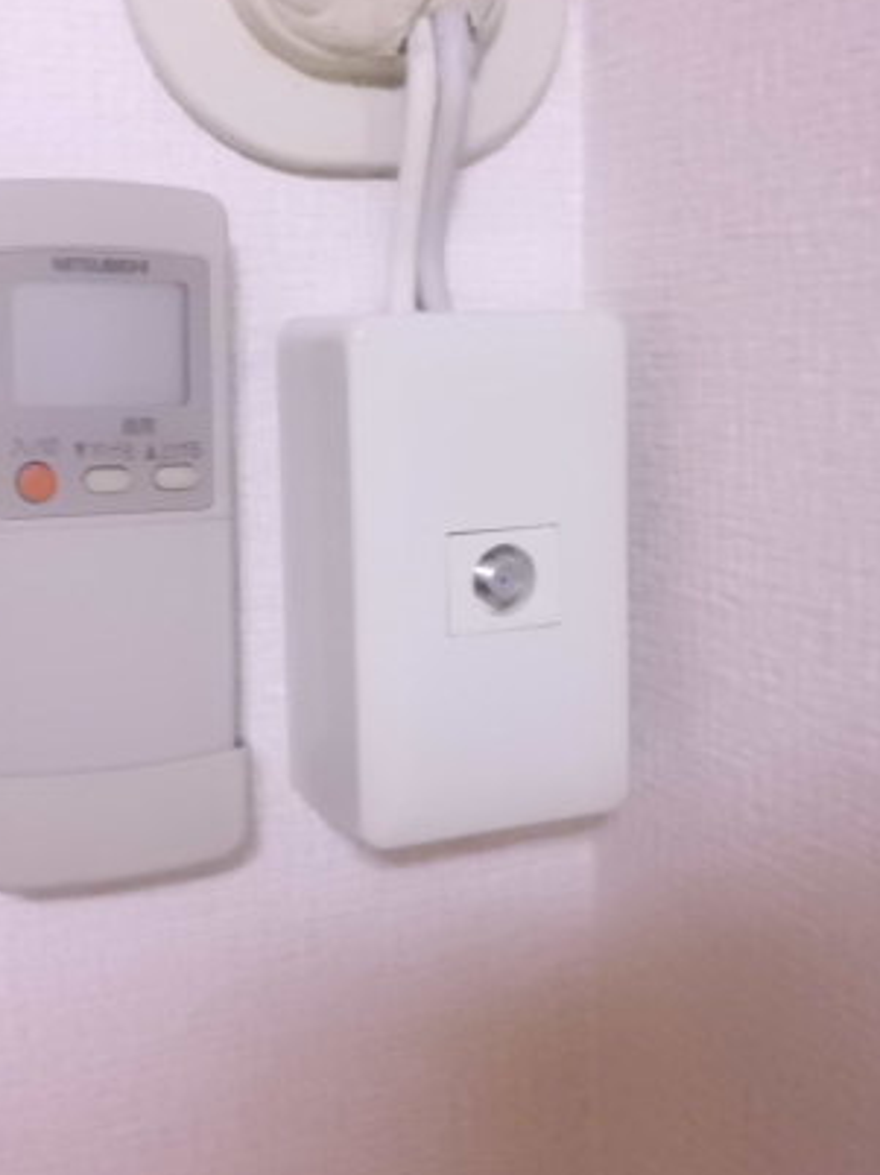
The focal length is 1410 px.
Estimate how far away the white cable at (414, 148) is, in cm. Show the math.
Endpoints: (425, 17), (403, 313)
Physical span ≈ 7.2 cm
Apparent span = √((425 − 403)² + (313 − 17)²) = 297 px
Distance from the camera = focal length × physical span / apparent span = 1410 × 7.2 / 297 = 34.2 cm
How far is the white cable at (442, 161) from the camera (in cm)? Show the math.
Endpoints: (454, 11), (438, 312)
Physical span ≈ 7.3 cm
Apparent span = √((454 − 438)² + (312 − 11)²) = 301 px
Distance from the camera = focal length × physical span / apparent span = 1410 × 7.3 / 301 = 34.2 cm
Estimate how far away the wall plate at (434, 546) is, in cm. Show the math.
Endpoints: (451, 313), (458, 840)
Physical span ≈ 12.9 cm
Apparent span = √((458 − 451)² + (840 − 313)²) = 527 px
Distance from the camera = focal length × physical span / apparent span = 1410 × 12.9 / 527 = 34.5 cm
